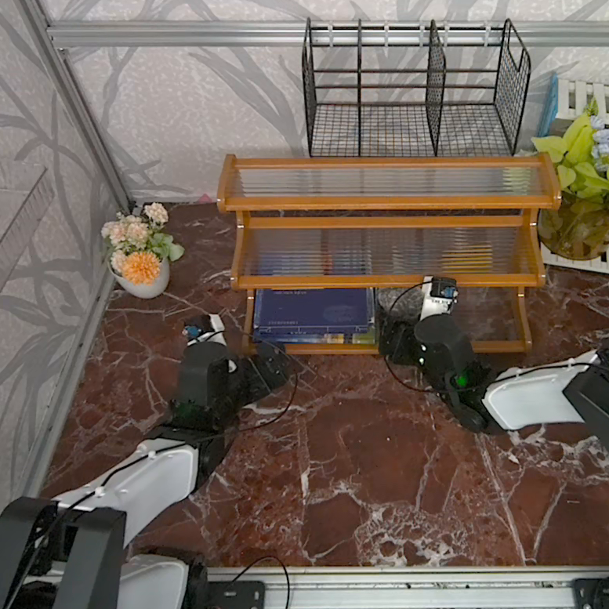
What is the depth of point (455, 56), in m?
1.02
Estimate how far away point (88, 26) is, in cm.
94.8
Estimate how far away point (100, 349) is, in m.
1.01
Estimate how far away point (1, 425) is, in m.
0.88
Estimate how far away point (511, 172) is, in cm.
98.5
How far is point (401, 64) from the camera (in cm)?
103.6
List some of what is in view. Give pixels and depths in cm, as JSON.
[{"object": "black wire rack", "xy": [372, 88], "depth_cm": 107.1}, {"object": "flower pot with orange flowers", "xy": [140, 255], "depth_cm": 99.7}, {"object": "green potted plant", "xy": [587, 216], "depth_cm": 107.3}]
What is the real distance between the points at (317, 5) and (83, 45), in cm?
40.8
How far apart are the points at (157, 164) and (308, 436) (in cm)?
65.5
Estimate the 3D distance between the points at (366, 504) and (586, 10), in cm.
86.3
